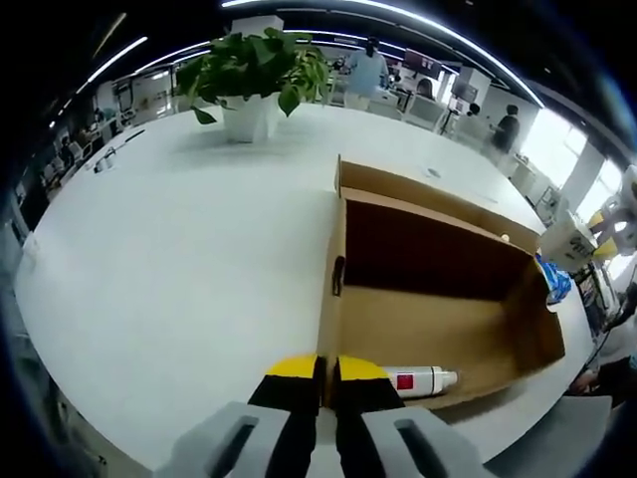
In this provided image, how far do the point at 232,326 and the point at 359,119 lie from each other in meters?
0.83

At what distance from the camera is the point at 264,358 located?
0.17 m

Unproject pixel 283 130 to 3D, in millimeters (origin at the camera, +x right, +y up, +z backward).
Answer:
(-125, 357, -494)

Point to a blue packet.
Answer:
(555, 282)

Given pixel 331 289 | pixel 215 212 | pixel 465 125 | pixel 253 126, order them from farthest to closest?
pixel 465 125 > pixel 253 126 > pixel 215 212 > pixel 331 289

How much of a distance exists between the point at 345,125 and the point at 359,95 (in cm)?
213.7

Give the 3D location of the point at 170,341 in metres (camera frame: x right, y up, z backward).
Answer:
(-0.159, -0.082, -0.156)

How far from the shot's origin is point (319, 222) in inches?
11.18

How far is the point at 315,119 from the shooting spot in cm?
59.8

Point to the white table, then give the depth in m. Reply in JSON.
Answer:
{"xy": [169, 249], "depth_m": 0.220}

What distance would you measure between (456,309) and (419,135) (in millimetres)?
798

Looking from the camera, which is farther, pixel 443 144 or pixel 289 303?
pixel 443 144

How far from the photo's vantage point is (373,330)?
0.18m

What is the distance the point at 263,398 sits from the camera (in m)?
0.07

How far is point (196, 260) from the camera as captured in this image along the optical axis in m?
0.22

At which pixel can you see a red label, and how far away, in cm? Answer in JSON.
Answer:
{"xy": [403, 381], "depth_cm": 14.3}

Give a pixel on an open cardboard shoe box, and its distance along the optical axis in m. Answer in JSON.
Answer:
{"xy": [423, 254], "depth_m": 0.199}

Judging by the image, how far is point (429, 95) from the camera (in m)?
1.76

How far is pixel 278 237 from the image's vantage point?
0.26 metres

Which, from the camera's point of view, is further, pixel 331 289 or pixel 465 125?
pixel 465 125

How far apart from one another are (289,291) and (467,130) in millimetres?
3373

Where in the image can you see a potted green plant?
[254, 68]
